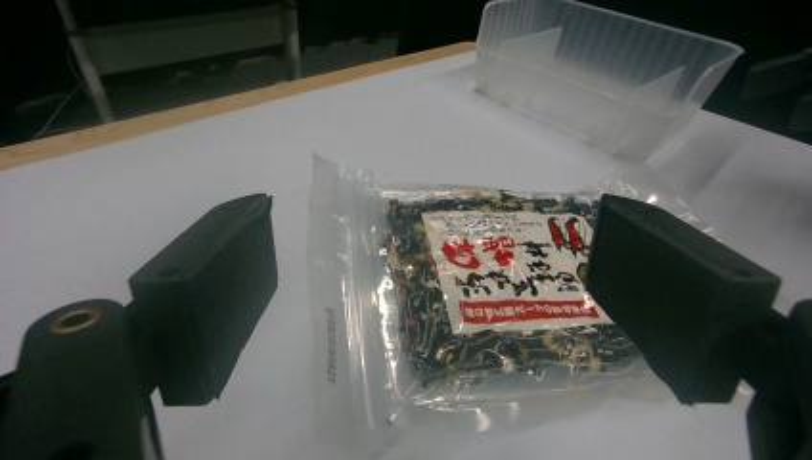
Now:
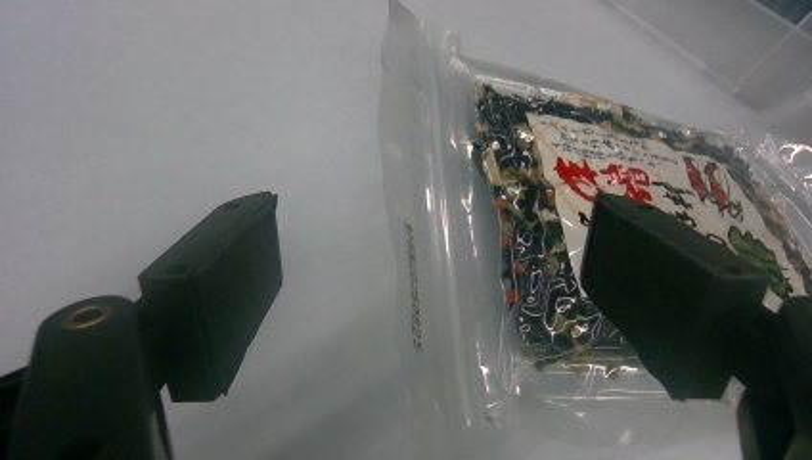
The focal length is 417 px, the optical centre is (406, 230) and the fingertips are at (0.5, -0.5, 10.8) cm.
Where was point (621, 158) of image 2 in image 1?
[493, 230]
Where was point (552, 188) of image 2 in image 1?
[435, 265]
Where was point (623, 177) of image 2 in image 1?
[493, 245]
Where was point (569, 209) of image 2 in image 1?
[448, 277]
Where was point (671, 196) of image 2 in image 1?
[530, 251]
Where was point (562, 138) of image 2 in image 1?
[447, 227]
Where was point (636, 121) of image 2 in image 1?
[512, 199]
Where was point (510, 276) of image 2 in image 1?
[404, 330]
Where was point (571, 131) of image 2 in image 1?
[456, 219]
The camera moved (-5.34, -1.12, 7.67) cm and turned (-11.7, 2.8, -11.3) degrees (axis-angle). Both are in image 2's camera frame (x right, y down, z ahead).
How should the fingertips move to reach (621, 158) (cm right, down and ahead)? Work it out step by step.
Match in image 1: (493, 230)
Lens distortion: small
Without the rotation = (493, 230) rotated by (11.7, -2.8, 11.3) degrees = (480, 160)
Disparity in x = 480 − 621 = -141 px
Pixels from centre = 480 − 406 = 74 px
Depth = (focal length × move right − pixels from centre × move ahead) / disparity = (417 × (-5.34) − 74 × 7.67) / (-141) = (-2226.78 − 567.58) / (-141) = -2794.36 / (-141) = 19.8 cm
Right of the camera = (x − centre x) × depth / focal length = (621 − 406) × 19.8 / 417 = 10.2 cm
Down from the camera = (y − centre y) × depth / focal length = (158 − 230) × 19.8 / 417 = -3.4 cm
Offset = (right, down, depth) − fingertips = (10.2, -3.4, 19.8) − (0.5, -0.5, 10.8) = (9.7, -2.9, 9.0) cm
Between the fingers? no
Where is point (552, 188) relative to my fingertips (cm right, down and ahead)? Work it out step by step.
Match in image 1: (435, 265)
Lens distortion: small
Without the rotation = (435, 265) rotated by (11.7, -2.8, 11.3) degrees = (416, 183)
Disparity in x = 416 − 552 = -136 px
Pixels from centre = 416 − 406 = 10 px
Depth = (focal length × move right − pixels from centre × move ahead) / disparity = (417 × (-5.34) − 10 × 7.67) / (-136) = (-2226.78 − 76.7) / (-136) = -2303.48 / (-136) = 16.9 cm
Right of the camera = (x − centre x) × depth / focal length = (552 − 406) × 16.9 / 417 = 5.9 cm
Down from the camera = (y − centre y) × depth / focal length = (188 − 230) × 16.9 / 417 = -1.7 cm
Offset = (right, down, depth) − fingertips = (5.9, -1.7, 16.9) − (0.5, -0.5, 10.8) = (5.4, -1.2, 6.1) cm
Between the fingers? no
